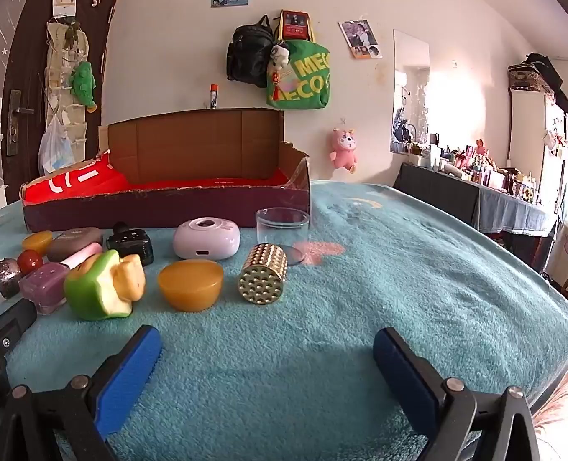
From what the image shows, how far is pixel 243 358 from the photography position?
0.322ft

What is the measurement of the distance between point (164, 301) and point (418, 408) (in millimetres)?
134

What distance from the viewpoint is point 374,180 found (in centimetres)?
151.4

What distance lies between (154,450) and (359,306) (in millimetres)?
124

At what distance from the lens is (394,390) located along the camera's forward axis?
0.08m

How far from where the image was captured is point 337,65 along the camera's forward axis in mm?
1238

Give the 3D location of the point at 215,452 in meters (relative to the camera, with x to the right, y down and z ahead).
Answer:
(-0.021, 0.070, 0.056)

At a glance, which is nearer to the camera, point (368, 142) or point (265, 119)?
point (265, 119)

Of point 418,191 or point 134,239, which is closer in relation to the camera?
point 134,239

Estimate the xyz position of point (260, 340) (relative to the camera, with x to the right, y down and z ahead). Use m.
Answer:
(-0.011, 0.050, 0.110)

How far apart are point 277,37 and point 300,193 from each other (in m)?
1.23

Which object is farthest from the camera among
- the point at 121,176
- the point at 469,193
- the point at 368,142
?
the point at 368,142

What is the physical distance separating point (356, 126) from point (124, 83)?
1.38m

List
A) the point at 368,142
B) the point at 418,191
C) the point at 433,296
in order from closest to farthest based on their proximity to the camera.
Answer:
1. the point at 433,296
2. the point at 418,191
3. the point at 368,142

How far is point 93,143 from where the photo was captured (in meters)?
1.09

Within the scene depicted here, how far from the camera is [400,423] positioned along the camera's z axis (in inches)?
2.66

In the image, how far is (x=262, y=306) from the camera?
0.13m

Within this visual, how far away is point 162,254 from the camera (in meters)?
0.18

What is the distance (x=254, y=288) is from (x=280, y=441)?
8.3cm

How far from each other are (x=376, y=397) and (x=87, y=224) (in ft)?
0.98

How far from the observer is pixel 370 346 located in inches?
4.30

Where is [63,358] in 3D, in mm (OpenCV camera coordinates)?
(-104, 57, 75)

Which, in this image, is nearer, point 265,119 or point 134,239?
point 134,239
